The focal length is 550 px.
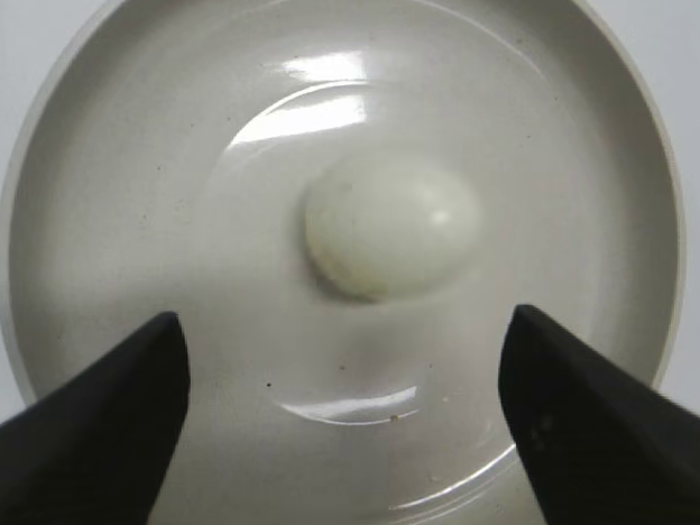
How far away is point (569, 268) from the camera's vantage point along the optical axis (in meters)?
0.196

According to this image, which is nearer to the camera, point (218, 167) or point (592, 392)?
point (592, 392)

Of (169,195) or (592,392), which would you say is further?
(169,195)

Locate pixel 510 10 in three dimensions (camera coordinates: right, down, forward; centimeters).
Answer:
(5.4, -8.5, 18.4)

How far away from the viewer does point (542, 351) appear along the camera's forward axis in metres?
0.102

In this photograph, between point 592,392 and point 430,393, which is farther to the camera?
point 430,393

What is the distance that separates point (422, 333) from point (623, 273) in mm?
75

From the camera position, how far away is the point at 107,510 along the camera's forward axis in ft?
0.274

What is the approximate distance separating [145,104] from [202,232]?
4.4 cm

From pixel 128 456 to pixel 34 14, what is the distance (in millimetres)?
153

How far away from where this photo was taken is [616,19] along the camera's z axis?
7.73 inches

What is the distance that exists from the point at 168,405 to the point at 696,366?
19.3cm

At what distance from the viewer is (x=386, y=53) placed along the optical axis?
0.598 feet

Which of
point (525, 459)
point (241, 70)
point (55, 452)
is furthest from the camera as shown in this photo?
point (241, 70)

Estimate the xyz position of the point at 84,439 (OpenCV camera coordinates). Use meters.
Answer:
(-0.036, 0.024, 0.076)

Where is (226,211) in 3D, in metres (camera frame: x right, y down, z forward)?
(-0.041, -0.017, 0.180)

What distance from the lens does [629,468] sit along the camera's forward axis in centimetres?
7.6

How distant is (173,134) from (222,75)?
0.025 meters

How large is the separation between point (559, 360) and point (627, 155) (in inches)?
4.94

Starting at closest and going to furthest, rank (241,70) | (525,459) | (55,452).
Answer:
(55,452)
(525,459)
(241,70)

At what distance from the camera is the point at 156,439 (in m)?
0.104

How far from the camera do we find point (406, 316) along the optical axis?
0.190 meters

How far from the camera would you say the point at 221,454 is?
183mm
